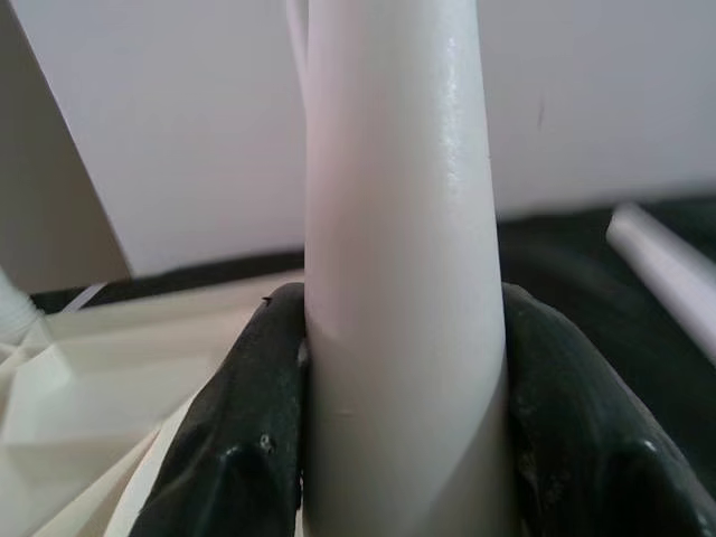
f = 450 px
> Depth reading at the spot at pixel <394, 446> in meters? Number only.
0.062
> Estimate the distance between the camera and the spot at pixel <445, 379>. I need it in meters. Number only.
0.063
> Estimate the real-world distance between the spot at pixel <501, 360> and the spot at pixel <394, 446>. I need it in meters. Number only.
0.021
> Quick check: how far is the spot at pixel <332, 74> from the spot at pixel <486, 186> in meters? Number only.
0.031
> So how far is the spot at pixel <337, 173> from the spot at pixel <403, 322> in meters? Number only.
0.025
